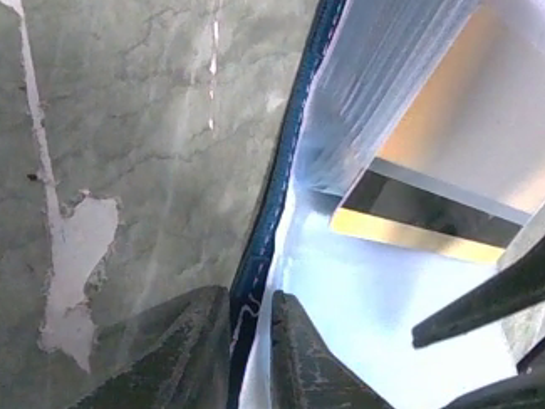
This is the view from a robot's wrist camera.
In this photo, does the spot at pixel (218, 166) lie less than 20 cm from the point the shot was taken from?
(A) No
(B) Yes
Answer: B
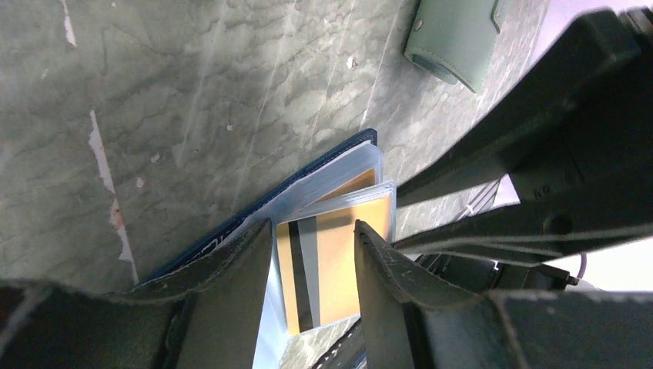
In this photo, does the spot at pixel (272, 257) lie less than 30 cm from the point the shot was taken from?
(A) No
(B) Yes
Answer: B
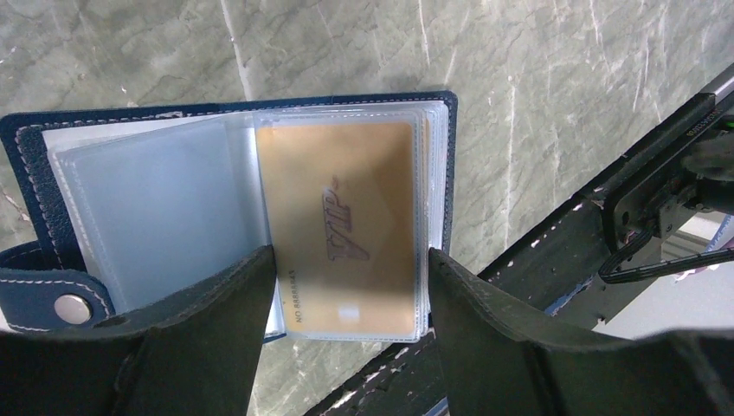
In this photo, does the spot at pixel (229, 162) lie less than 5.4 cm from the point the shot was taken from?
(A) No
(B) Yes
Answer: A
